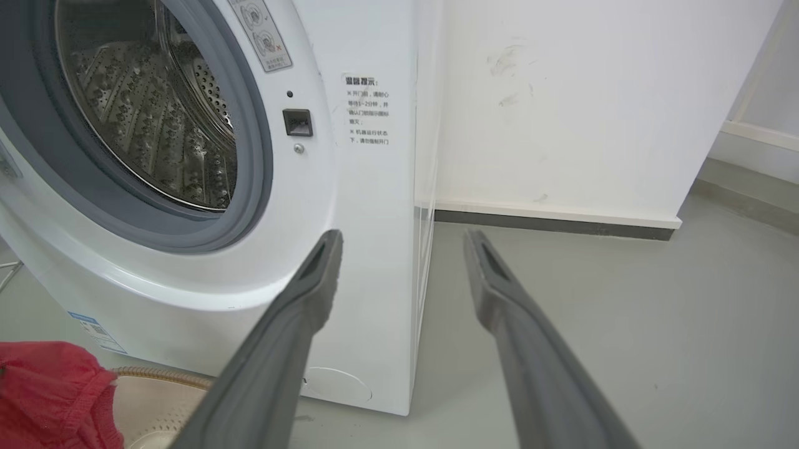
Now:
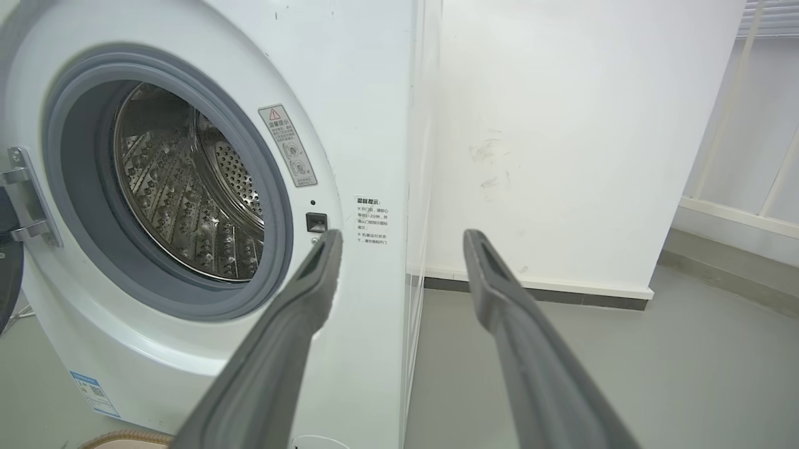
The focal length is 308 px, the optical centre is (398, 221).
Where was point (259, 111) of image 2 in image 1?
out of view
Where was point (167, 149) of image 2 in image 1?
[137, 69]
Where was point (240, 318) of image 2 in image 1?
[226, 248]
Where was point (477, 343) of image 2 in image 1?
hidden
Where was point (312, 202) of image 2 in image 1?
[289, 93]
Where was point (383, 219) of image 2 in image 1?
[383, 108]
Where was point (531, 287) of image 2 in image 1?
[546, 217]
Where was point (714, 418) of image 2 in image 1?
[740, 349]
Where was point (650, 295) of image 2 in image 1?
[678, 225]
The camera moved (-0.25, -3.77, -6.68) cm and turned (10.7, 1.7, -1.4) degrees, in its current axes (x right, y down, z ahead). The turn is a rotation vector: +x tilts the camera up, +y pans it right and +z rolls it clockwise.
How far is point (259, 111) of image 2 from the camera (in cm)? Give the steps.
In image 1: out of view, so can't triangulate
Depth by eye ≈ 29.9 cm
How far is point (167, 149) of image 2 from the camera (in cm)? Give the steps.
In image 1: (137, 69)
Lens distortion: too large to triangulate
Depth by eye ≈ 65.5 cm
